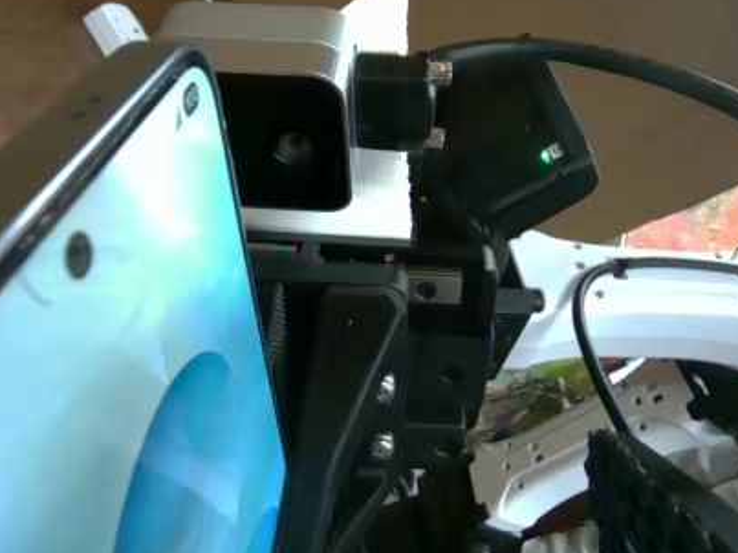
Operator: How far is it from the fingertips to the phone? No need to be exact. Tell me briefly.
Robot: The fingertips are 6 centimetres from the phone.
